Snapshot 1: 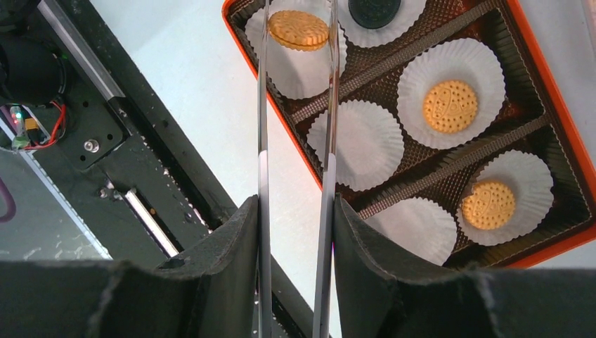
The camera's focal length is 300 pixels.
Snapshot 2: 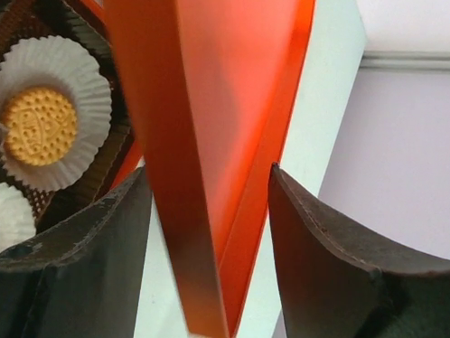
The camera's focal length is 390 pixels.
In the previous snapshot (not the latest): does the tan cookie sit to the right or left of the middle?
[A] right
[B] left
[A]
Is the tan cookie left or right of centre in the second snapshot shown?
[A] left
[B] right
[A]
